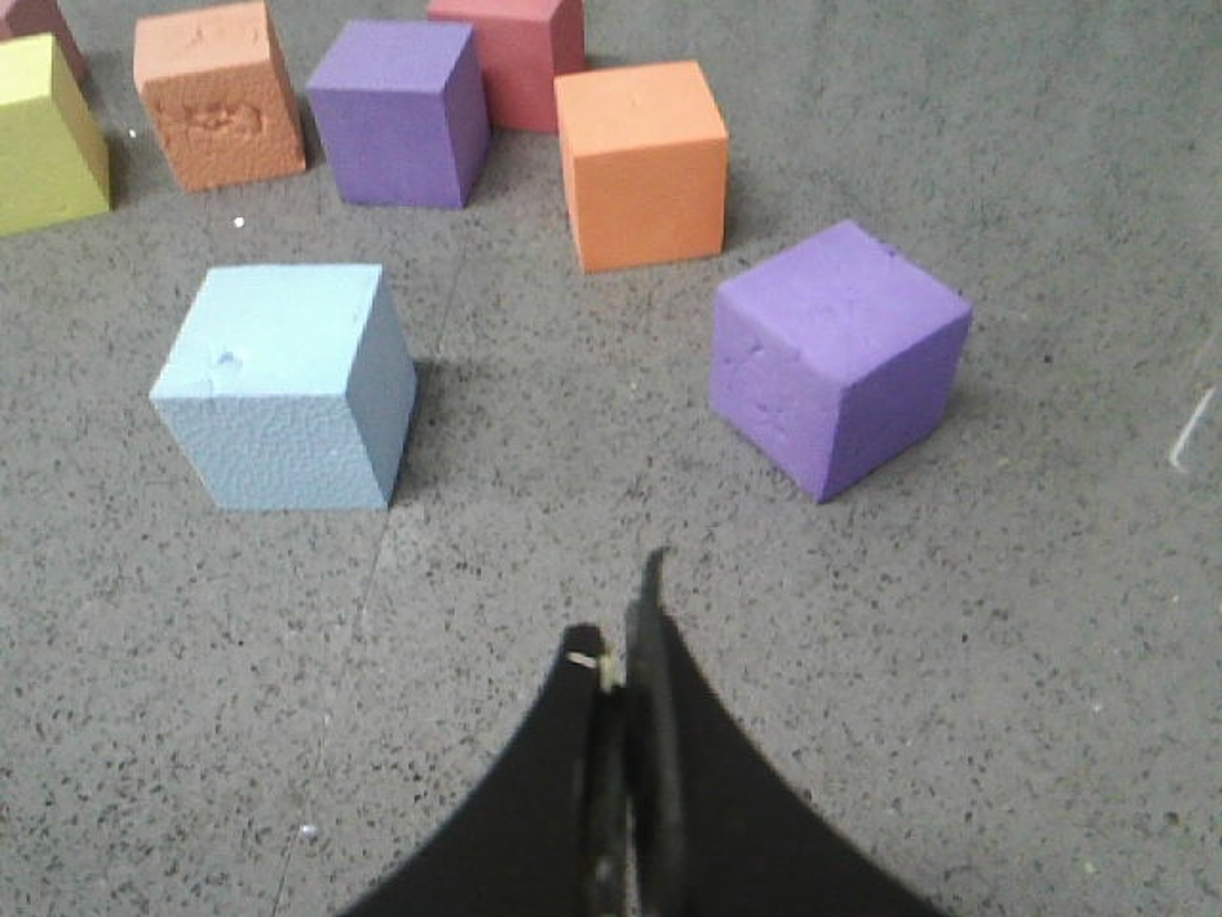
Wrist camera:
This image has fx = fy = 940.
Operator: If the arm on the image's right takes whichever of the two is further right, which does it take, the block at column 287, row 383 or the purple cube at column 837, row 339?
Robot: the purple cube
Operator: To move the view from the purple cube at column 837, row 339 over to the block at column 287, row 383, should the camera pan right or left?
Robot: left
